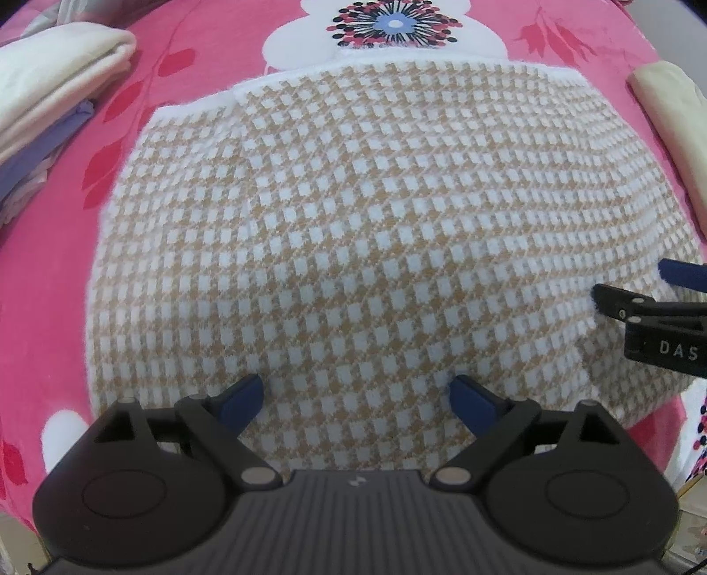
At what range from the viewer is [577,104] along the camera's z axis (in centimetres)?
20.1

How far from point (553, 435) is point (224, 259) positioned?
0.173m

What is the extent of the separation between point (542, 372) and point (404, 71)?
0.213m

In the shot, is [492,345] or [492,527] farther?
[492,345]

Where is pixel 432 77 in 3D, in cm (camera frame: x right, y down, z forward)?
(5.7, -16.2, 19.3)

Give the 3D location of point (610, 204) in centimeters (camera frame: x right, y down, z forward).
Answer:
(18.6, -7.6, 18.3)

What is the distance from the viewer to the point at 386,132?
0.618 feet

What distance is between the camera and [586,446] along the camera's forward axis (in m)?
0.064

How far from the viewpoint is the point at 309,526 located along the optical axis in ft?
0.165

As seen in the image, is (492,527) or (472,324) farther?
(472,324)

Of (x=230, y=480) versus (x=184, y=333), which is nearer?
(x=230, y=480)

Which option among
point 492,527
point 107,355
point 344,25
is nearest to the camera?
point 492,527

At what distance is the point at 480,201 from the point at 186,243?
0.171 meters

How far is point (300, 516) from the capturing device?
53 mm

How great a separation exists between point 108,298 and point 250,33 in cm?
28.5

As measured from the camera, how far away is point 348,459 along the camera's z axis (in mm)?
165

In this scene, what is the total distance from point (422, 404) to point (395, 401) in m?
0.014

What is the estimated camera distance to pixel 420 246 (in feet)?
0.577

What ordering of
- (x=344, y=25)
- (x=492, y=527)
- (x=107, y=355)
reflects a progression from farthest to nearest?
(x=344, y=25) > (x=107, y=355) > (x=492, y=527)

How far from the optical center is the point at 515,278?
0.173m

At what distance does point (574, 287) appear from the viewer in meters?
0.177

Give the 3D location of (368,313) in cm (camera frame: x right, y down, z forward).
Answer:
(0.9, 0.2, 17.3)

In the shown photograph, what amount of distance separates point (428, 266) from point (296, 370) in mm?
85
